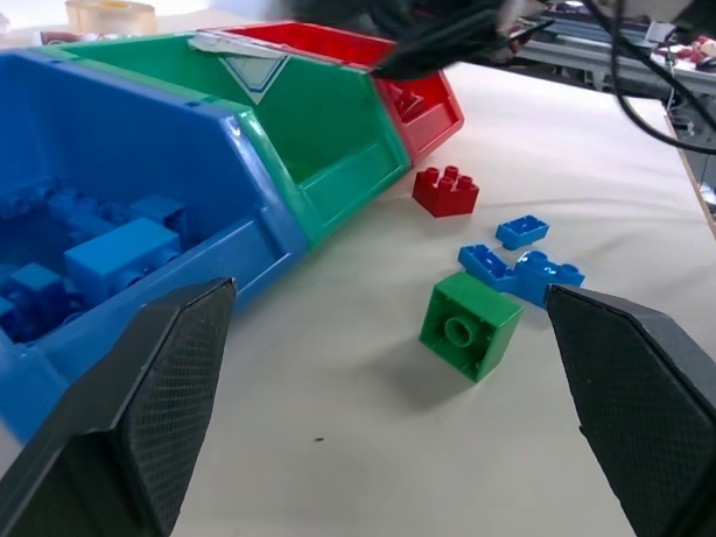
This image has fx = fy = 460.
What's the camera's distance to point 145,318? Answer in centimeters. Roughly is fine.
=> 7 centimeters.
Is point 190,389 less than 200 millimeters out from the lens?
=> Yes.
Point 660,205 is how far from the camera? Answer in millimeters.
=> 348 millimeters.
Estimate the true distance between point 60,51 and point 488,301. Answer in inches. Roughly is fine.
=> 10 inches.
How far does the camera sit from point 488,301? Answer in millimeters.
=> 173 millimeters.
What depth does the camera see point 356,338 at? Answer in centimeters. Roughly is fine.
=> 19 centimeters.
